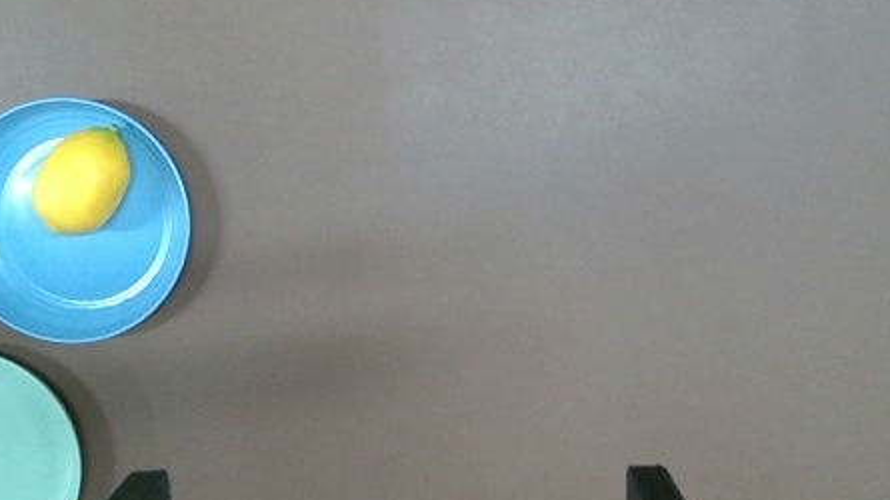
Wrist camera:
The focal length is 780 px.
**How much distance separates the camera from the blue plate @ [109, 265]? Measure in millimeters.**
About 636 millimeters.

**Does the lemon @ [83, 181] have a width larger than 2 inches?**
Yes.

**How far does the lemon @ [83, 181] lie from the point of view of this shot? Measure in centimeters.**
About 57.4 centimeters.

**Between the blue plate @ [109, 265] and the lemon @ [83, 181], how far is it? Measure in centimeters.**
About 9.2 centimeters.

